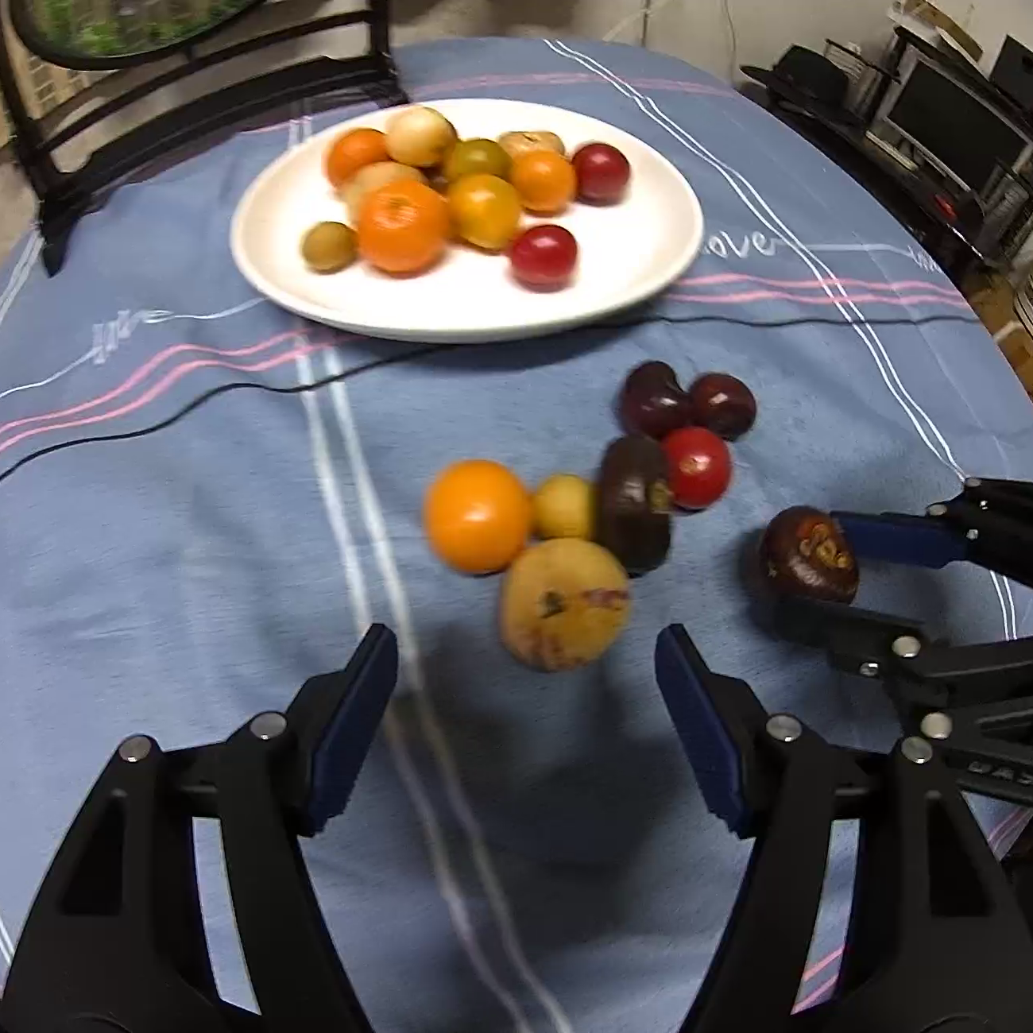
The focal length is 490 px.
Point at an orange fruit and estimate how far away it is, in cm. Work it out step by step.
Location: (477, 514)
Endpoints: (477, 459), (477, 574)
Size in the image = 574 - 459 = 115 px
Physical size ≈ 3.6 cm
Distance = focal length · physical size / size in the image = 490 · 3.6 / 115 = 15.3 cm
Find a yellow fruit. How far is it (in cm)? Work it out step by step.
Location: (566, 590)
Endpoints: (564, 539), (564, 669)
Size in the image = 669 - 539 = 130 px
Physical size ≈ 3.9 cm
Distance = focal length · physical size / size in the image = 490 · 3.9 / 130 = 14.7 cm
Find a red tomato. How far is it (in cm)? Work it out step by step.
Location: (698, 457)
Endpoints: (691, 426), (706, 507)
Size in the image = √((706 - 691)² + (507 - 426)²) = 82 px
Physical size ≈ 3.0 cm
Distance = focal length · physical size / size in the image = 490 · 3.0 / 82 = 17.9 cm
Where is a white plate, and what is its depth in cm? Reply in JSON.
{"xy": [636, 245], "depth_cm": 23.3}
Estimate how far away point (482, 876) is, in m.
0.122
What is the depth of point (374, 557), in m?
0.166
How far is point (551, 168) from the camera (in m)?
0.218
